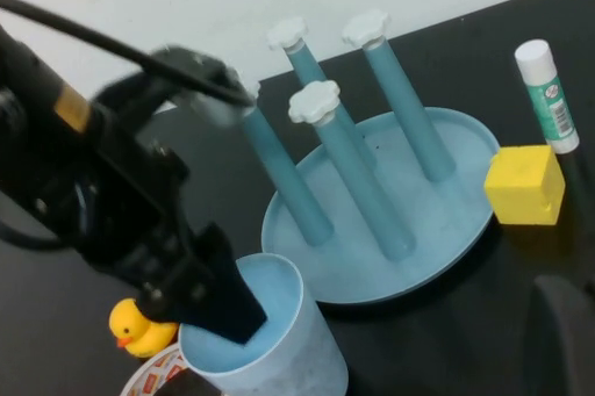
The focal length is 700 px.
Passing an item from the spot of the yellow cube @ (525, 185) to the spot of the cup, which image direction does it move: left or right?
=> Left.
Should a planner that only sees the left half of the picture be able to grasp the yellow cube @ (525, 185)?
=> No.
